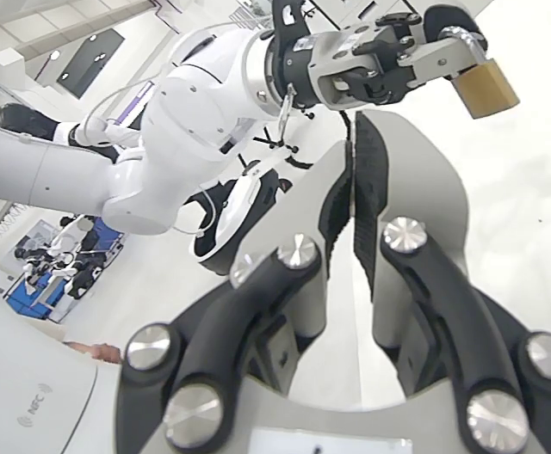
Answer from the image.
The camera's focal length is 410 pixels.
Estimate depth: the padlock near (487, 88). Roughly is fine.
Around 9 inches
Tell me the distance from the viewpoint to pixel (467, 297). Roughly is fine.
Around 3 inches
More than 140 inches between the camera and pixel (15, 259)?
Yes
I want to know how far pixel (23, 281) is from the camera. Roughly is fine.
Around 178 inches
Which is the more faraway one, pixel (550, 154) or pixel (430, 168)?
Pixel (550, 154)
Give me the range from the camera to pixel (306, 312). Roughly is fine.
Around 4 inches
